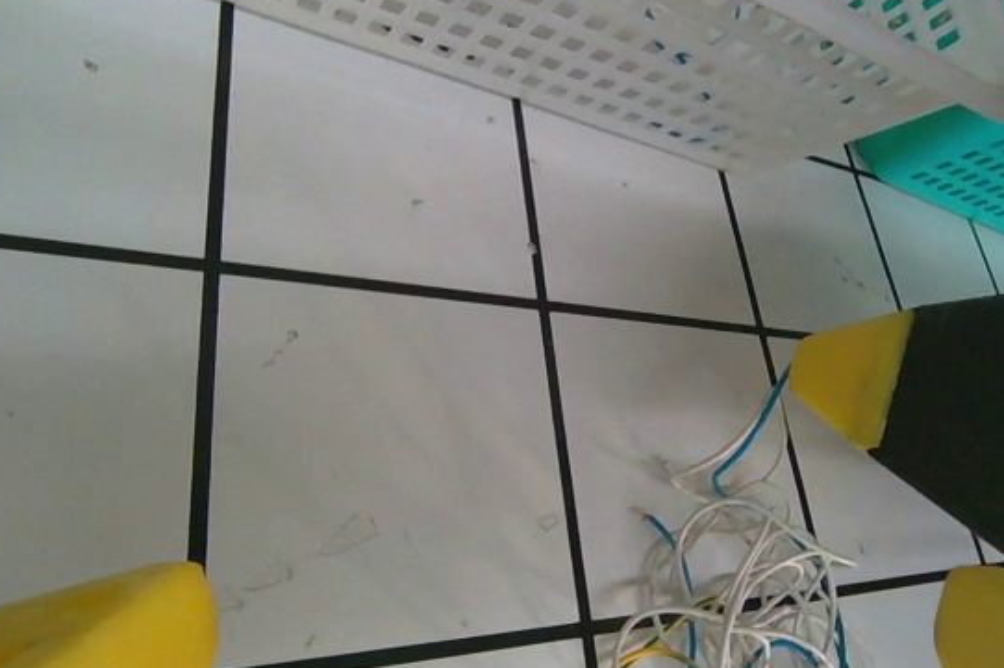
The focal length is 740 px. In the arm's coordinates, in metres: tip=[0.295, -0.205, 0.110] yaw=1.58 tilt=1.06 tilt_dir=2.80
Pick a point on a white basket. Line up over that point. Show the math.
White basket: at (728, 26)
Going straight down, the gripper lands at: (343, 656)
Offset right in the image ~ 0.062 m
Offset up in the image ~ 0.163 m
Image right, in the arm's axes = (cos(yaw), sin(yaw)) = (cos(1.58), sin(1.58)) = (-0.009, 1.000)
Image up, in the arm's axes = (-sin(yaw), cos(yaw)) = (-1.000, -0.009)
Move = offset right * image right + offset up * image up = 0.062 * (-0.009, 1.000) + 0.163 * (-1.000, -0.009) = (-0.164, 0.061) m
New position = tip + move = (0.295, -0.205) + (-0.164, 0.061) = (0.131, -0.144) m
Length of the move = sqrt((-0.164)**2 + 0.061**2) = 0.175 m
Lined up before the move (within 0.02 m)? 0.175 >= 0.02, so no
